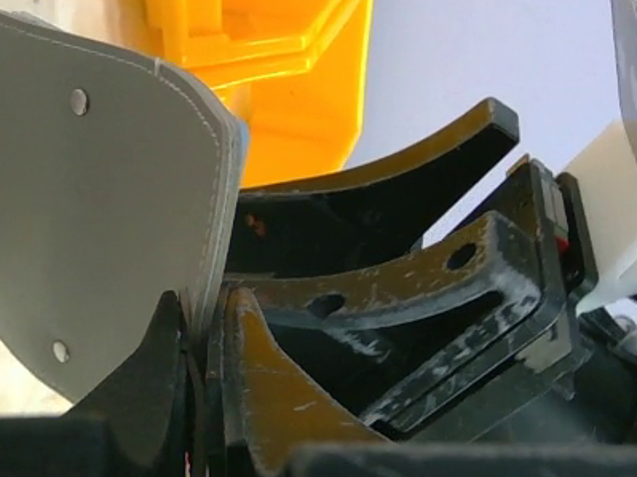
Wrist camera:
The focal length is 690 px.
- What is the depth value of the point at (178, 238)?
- About 13.5 centimeters from the camera.
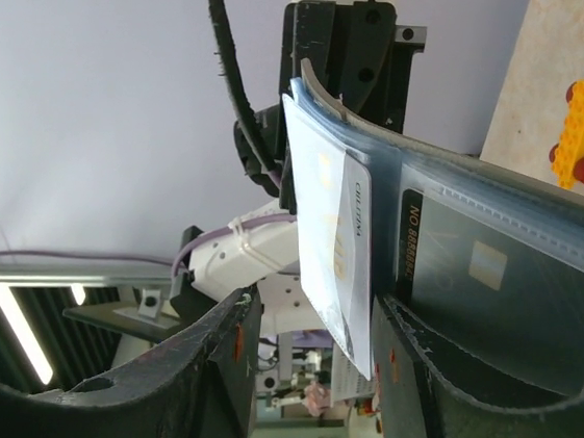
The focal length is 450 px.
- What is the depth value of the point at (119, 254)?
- About 92.0 centimeters from the camera.
